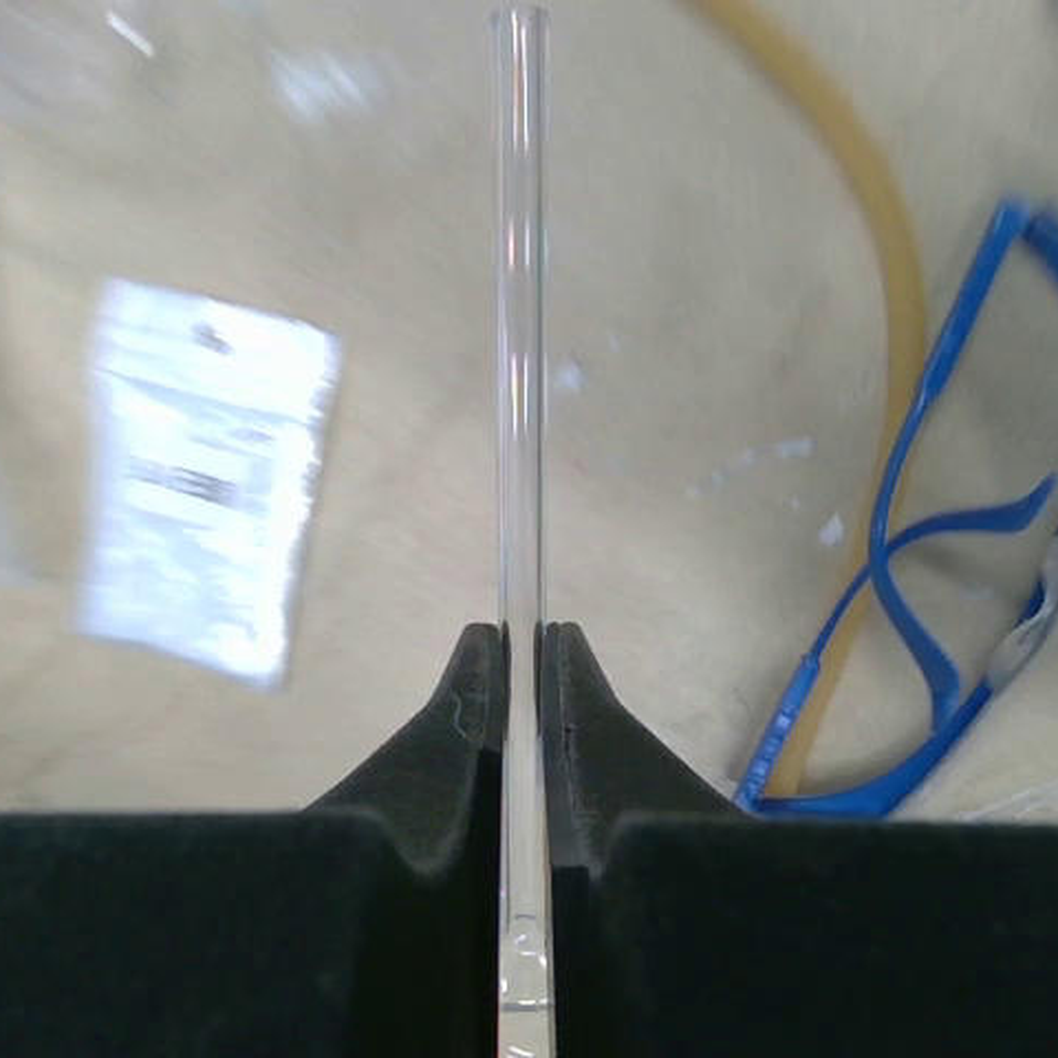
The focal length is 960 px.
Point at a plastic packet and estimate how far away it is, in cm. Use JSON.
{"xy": [210, 369], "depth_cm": 23.6}
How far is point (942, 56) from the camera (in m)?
0.199
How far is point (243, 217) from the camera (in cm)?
22.8
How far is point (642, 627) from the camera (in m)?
0.238
